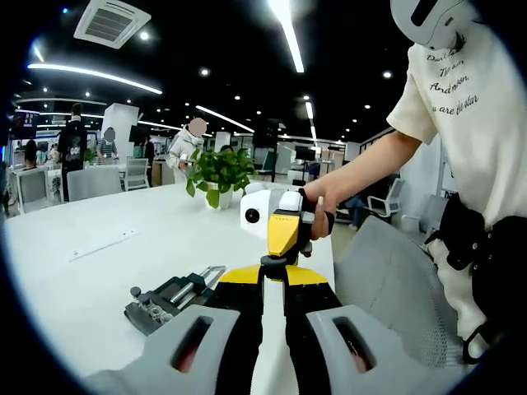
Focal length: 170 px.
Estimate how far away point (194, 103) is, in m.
4.322
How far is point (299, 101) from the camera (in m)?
4.099
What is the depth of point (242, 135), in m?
5.030
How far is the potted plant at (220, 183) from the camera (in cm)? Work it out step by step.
Real size ≈ 25.6 cm
Endpoints: (220, 152), (220, 208)
Size in the image = 208 − 152 = 56 px
Depth = focal length × real size / size in the image = 170 × 25.6 / 56 = 77.7 cm
